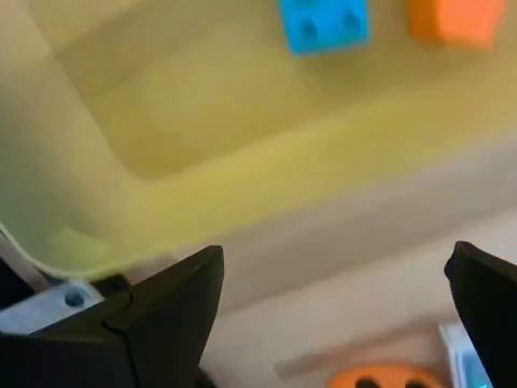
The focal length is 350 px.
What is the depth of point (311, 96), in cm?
16.6
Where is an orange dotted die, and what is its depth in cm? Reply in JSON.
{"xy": [450, 22], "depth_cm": 12.4}
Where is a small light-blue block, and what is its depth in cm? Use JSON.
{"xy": [326, 23], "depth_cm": 13.0}
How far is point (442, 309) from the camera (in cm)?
22.5
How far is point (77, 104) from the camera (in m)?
0.164
